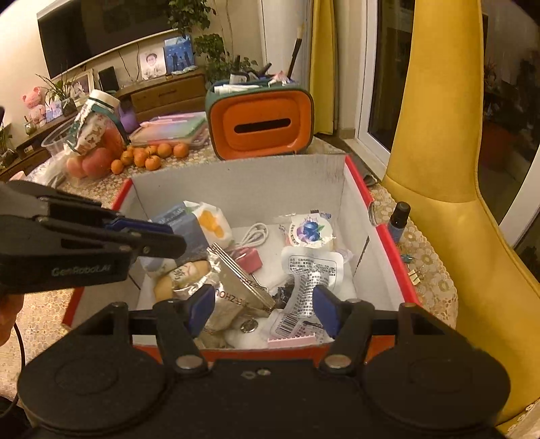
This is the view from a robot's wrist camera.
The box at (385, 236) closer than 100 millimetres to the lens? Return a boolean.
false
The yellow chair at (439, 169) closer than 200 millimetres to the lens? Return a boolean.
false
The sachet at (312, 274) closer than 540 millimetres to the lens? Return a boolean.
true
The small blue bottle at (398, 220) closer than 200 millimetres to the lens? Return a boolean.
false
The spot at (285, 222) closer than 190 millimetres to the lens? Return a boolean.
false
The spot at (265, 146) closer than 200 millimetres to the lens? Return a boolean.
false
